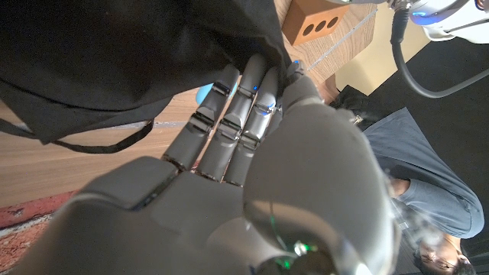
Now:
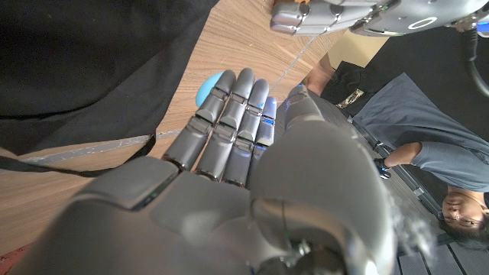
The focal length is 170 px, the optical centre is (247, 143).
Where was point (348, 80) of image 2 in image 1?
[350, 105]
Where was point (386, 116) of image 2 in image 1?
[381, 147]
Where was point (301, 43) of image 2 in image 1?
[307, 61]
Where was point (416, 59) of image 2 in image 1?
[418, 98]
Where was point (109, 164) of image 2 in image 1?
[102, 143]
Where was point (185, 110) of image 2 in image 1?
[186, 104]
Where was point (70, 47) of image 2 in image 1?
[81, 29]
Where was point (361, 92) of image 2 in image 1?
[361, 119]
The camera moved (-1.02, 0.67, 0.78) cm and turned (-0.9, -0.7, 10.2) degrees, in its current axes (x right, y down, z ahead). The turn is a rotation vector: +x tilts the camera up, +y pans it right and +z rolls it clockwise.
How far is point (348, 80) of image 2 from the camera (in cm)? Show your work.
Same point in image 1: (350, 105)
Lens distortion: small
Without the rotation = (350, 105) rotated by (0.9, 0.7, -10.2) degrees = (345, 84)
Parallax in y = 84 - 80 = 4 px, too small to triangulate
Depth ~ 97.1 cm
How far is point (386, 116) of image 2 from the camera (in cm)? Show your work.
Same point in image 1: (381, 147)
Lens distortion: small
Without the rotation = (381, 147) rotated by (0.9, 0.7, -10.2) degrees = (383, 120)
Parallax in y = 120 - 116 = 4 px, too small to triangulate
Depth ~ 92.2 cm
